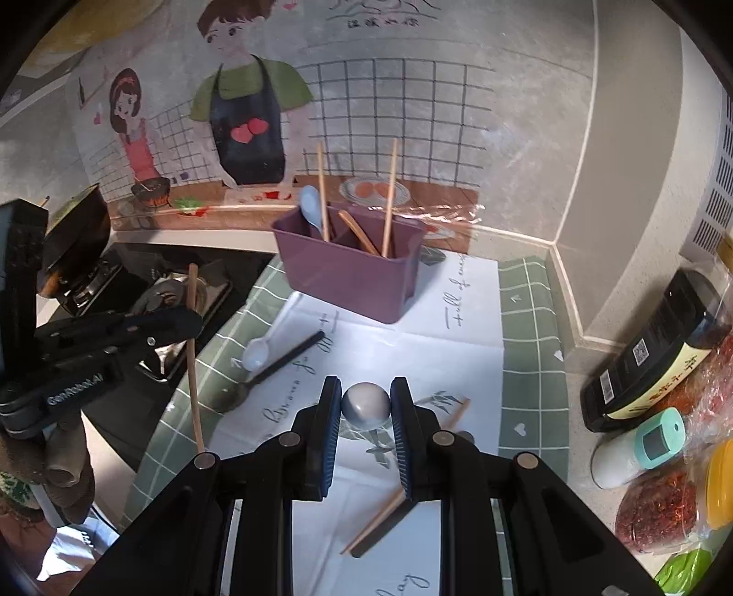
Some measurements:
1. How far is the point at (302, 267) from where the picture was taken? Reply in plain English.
The point at (302, 267) lies at roughly 365mm from the camera.
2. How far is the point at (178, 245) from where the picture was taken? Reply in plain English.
The point at (178, 245) lies at roughly 549mm from the camera.
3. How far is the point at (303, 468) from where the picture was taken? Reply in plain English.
The point at (303, 468) lies at roughly 67mm from the camera.
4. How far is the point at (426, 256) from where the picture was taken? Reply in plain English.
The point at (426, 256) lies at roughly 445mm from the camera.
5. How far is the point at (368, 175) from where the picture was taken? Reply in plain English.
The point at (368, 175) lies at roughly 410mm from the camera.
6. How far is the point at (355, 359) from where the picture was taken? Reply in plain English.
The point at (355, 359) lies at roughly 331mm from the camera.
